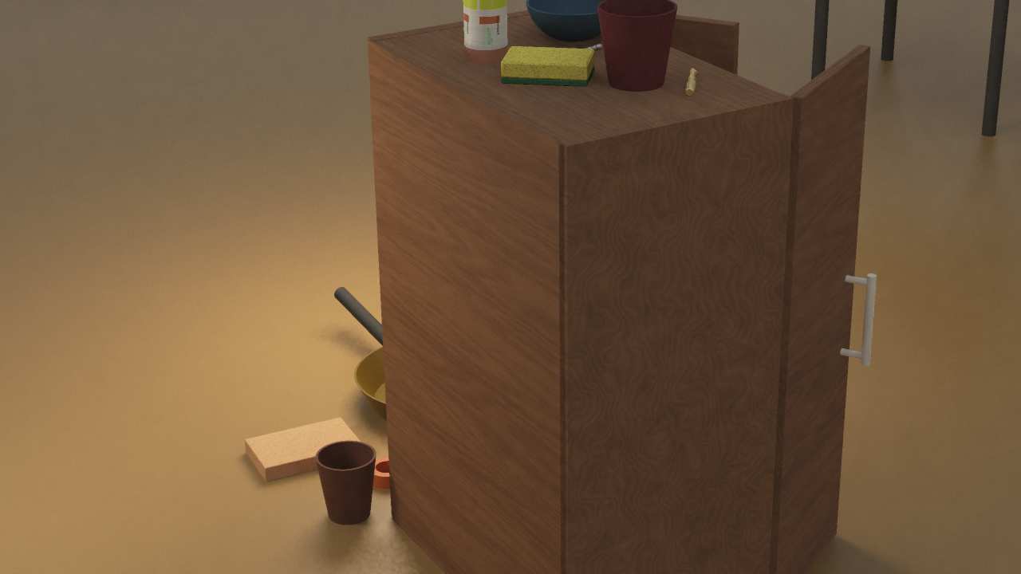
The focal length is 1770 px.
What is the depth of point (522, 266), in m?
1.80
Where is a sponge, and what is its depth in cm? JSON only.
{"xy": [548, 66], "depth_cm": 184.1}
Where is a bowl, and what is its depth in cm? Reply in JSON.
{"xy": [566, 18], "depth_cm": 195.5}
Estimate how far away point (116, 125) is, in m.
3.73
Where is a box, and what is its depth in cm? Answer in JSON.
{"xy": [294, 448], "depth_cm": 240.5}
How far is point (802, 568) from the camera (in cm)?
212.1
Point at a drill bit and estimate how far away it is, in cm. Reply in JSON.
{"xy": [691, 83], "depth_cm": 181.9}
